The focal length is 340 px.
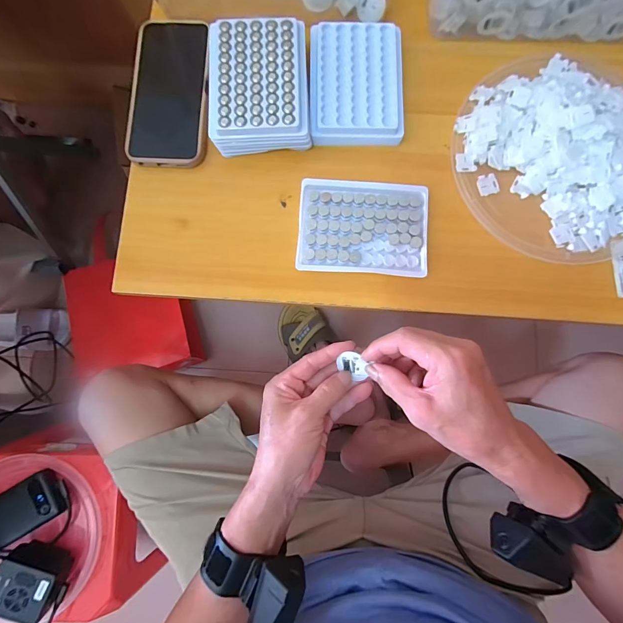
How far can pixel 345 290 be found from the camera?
1.136 ft

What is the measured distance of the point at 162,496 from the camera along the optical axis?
1.373ft

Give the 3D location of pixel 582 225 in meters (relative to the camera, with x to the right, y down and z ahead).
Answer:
(0.269, -0.086, 0.338)

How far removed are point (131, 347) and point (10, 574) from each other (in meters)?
0.387

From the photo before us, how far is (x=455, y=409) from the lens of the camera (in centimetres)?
25.4

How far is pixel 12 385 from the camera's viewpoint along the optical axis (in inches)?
35.93

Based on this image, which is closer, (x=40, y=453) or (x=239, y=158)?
(x=239, y=158)

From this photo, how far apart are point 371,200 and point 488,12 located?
8.51 inches

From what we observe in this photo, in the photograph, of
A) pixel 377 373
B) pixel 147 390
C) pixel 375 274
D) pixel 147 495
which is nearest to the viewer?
pixel 377 373

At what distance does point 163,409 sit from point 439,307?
40.3cm

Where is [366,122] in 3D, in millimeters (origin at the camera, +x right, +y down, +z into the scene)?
(55, -189, 339)

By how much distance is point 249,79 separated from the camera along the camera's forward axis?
325mm

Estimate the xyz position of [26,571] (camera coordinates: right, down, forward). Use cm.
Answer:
(-37.7, 34.4, 44.8)

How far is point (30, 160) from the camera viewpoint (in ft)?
2.271

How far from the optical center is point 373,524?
41.4 centimetres

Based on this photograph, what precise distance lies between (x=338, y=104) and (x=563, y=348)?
2.524 ft

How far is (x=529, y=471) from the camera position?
251 mm

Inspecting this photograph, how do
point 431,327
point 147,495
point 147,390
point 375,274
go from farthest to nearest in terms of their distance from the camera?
point 431,327 → point 147,390 → point 147,495 → point 375,274

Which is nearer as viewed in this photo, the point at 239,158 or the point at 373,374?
the point at 373,374

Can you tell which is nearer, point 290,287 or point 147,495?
point 290,287

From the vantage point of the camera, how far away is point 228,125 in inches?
12.68

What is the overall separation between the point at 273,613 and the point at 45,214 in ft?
2.745

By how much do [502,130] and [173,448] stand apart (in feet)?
1.741
